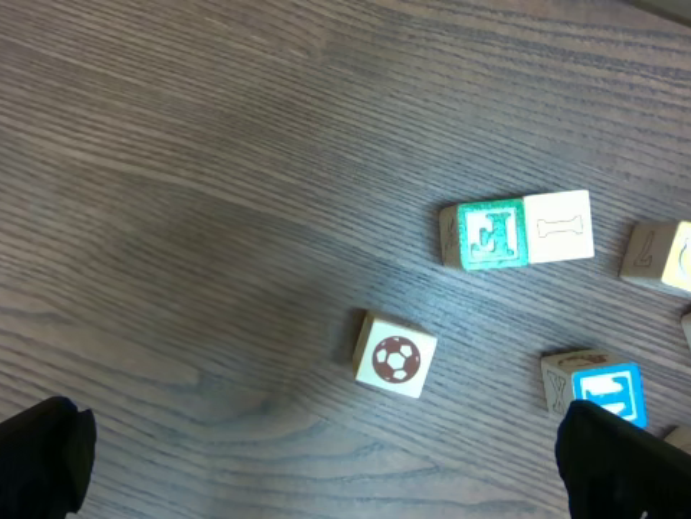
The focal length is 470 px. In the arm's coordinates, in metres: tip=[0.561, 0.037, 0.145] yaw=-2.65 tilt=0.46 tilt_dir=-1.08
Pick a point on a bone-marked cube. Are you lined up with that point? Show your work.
Bone-marked cube: pixel (559, 227)
Spot straight below the gripper: (305, 326)
Gap right in the picture ≈ 0.113 m
Gap up in the picture ≈ 0.050 m
Picture right, in the arm's axes = (cos(yaw), sin(yaw)) = (cos(-2.65), sin(-2.65)) = (-0.882, -0.472)
Picture up, in the arm's axes = (-sin(yaw), cos(yaw)) = (0.472, -0.882)
Move = gap right · picture right + gap up · picture up = 0.113 · (-0.882, -0.472) + 0.050 · (0.472, -0.882) = (-0.076, -0.097) m
Target = tip + move = (0.561, 0.037) + (-0.076, -0.097) = (0.485, -0.060) m
Length of the move = √((-0.076)² + (-0.097)²) = 0.123 m
Lined up (within 0.02 m)? 0.123 ≥ 0.02, so no
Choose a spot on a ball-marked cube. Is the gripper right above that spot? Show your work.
Ball-marked cube: pixel (393, 355)
Spot straight below the gripper: (305, 326)
Gap right in the picture ≈ 0.040 m
Gap up in the picture ≈ -0.009 m
Picture right, in the arm's axes = (cos(yaw), sin(yaw)) = (cos(-2.65), sin(-2.65)) = (-0.882, -0.472)
Picture up, in the arm's axes = (-sin(yaw), cos(yaw)) = (0.472, -0.882)
Move = gap right · picture right + gap up · picture up = 0.040 · (-0.882, -0.472) + (-0.009) · (0.472, -0.882) = (-0.040, -0.011) m
Target = tip + move = (0.561, 0.037) + (-0.040, -0.011) = (0.521, 0.026) m
Length of the move = √((-0.040)² + (-0.011)²) = 0.041 m
Lined up (within 0.02 m)? 0.041 ≥ 0.02, so no
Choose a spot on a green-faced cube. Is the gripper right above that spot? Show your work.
Green-faced cube: pixel (484, 235)
Spot straight below the gripper: (305, 326)
Gap right in the picture ≈ 0.080 m
Gap up in the picture ≈ 0.046 m
Picture right, in the arm's axes = (cos(yaw), sin(yaw)) = (cos(-2.65), sin(-2.65)) = (-0.882, -0.472)
Picture up, in the arm's axes = (-sin(yaw), cos(yaw)) = (0.472, -0.882)
Move = gap right · picture right + gap up · picture up = 0.080 · (-0.882, -0.472) + 0.046 · (0.472, -0.882) = (-0.049, -0.078) m
Target = tip + move = (0.561, 0.037) + (-0.049, -0.078) = (0.512, -0.041) m
Length of the move = √((-0.049)² + (-0.078)²) = 0.092 m
Lined up (within 0.02 m)? 0.092 ≥ 0.02, so no
